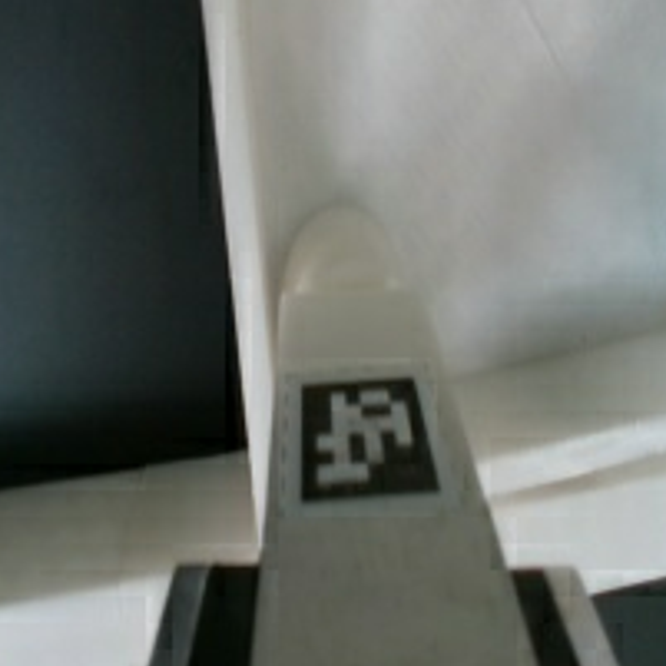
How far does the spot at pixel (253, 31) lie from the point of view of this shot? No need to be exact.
roughly 13 cm
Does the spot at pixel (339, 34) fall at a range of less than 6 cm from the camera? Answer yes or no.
no
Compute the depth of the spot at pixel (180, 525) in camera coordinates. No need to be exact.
roughly 14 cm
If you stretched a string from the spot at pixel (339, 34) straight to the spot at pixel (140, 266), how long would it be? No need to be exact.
roughly 6 cm
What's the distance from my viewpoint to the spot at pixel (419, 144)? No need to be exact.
roughly 14 cm
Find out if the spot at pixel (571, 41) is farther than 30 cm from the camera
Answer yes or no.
no
